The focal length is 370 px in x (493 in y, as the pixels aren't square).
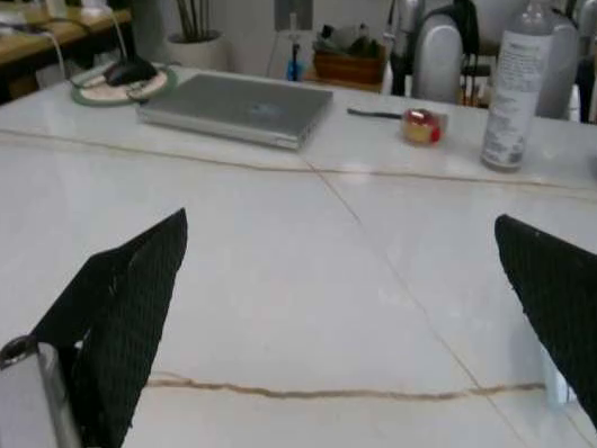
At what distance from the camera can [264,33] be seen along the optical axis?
2.518 m

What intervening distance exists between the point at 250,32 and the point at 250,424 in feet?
8.436

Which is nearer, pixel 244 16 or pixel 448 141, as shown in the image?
pixel 448 141

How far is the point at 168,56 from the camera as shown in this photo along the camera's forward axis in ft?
7.477

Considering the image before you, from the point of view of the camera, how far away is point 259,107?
0.641 m

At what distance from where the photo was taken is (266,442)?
0.255 metres

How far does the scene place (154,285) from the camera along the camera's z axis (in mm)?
98

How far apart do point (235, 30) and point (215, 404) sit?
102.98 inches

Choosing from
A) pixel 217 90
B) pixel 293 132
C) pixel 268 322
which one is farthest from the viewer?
pixel 217 90

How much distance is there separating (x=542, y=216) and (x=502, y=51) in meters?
0.167

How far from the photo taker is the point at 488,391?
0.278 metres

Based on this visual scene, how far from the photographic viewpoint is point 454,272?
0.369m

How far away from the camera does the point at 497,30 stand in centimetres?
72.6

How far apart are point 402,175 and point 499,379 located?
266 millimetres

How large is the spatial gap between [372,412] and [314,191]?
0.830 ft

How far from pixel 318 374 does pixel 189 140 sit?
1.342 ft

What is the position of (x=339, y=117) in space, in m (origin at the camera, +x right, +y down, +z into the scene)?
(0.074, -0.143, 0.654)

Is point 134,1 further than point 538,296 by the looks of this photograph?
Yes

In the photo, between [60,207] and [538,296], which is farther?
[60,207]

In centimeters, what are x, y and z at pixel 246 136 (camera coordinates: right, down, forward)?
(-8.3, -10.4, 58.1)

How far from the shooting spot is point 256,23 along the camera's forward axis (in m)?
2.514

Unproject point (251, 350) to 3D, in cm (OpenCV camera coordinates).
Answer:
(-3.9, 8.0, 30.8)

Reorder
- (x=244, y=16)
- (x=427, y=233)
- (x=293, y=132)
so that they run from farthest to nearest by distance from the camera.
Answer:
(x=244, y=16), (x=293, y=132), (x=427, y=233)
